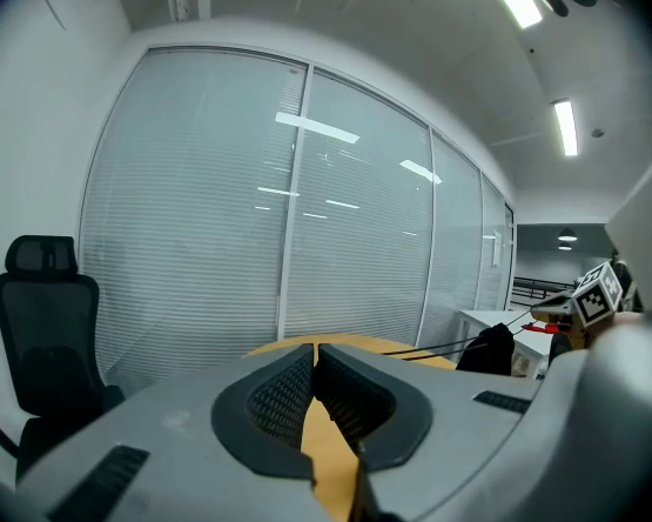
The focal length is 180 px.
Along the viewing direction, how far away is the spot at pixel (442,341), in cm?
Around 150.5 cm.
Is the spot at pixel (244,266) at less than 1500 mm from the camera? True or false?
True.
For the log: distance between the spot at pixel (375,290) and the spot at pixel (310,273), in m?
Around 0.438 m.
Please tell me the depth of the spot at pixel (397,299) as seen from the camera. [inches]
Around 45.7 in.
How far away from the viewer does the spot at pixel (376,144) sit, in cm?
Around 99.3 cm.
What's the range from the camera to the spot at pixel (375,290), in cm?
Around 106.9 cm.
